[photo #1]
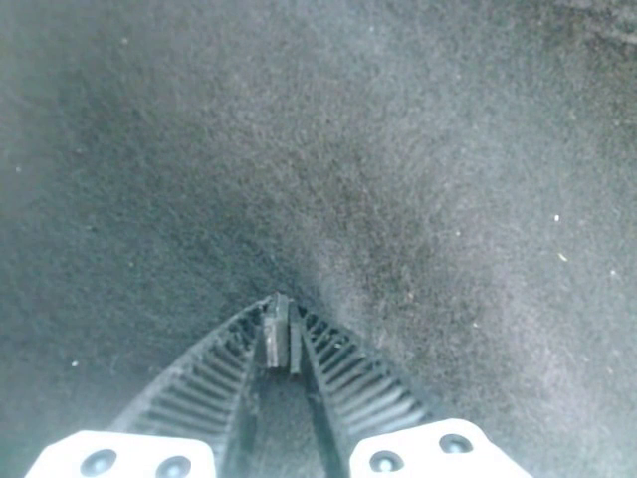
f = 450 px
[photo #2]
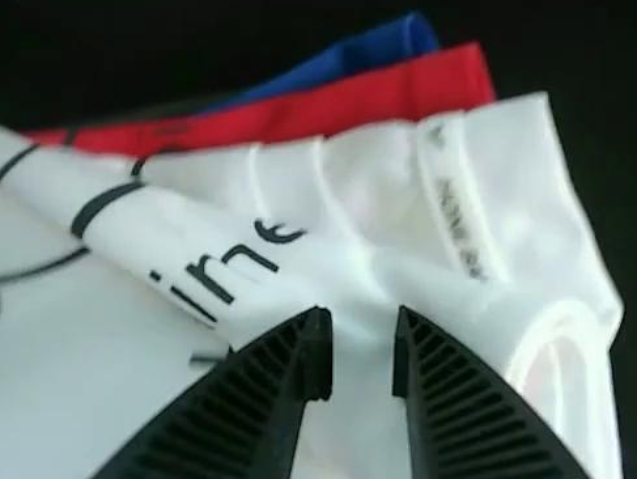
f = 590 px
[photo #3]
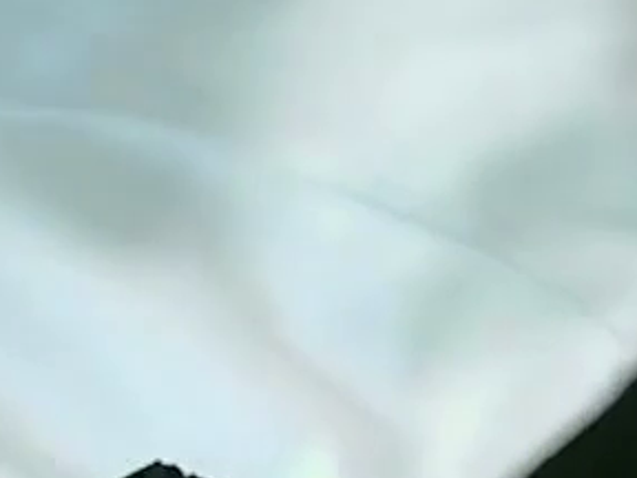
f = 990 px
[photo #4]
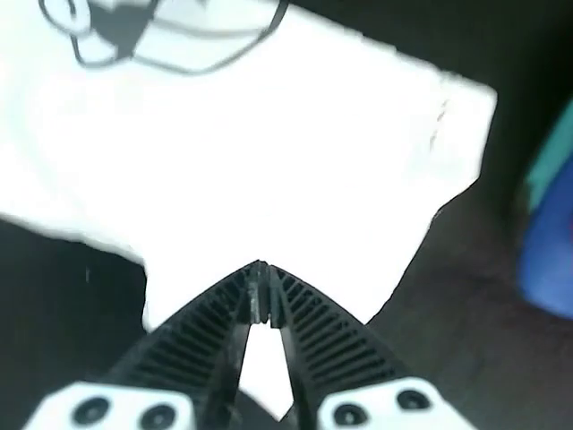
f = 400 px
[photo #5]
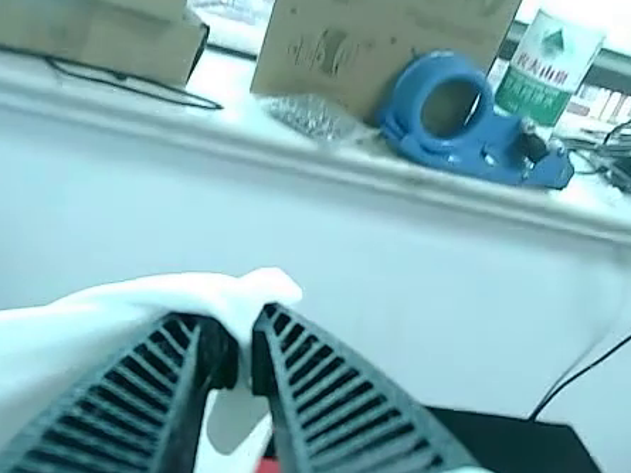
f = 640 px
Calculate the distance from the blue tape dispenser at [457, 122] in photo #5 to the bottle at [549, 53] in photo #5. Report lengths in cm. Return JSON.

{"value_cm": 10.1}

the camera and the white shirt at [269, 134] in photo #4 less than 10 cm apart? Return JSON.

{"value": false}

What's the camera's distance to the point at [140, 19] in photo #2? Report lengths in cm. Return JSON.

{"value_cm": 25.1}

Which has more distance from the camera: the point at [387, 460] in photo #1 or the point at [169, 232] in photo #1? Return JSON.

{"value": "point at [169, 232] in photo #1"}

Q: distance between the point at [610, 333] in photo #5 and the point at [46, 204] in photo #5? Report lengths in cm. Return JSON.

{"value_cm": 54.0}

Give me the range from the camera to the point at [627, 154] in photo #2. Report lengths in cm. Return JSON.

{"value_cm": 24.4}

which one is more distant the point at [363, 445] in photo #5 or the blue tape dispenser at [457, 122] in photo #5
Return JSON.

{"value": "blue tape dispenser at [457, 122] in photo #5"}

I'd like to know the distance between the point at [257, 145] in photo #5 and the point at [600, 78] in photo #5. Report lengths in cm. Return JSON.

{"value_cm": 53.5}

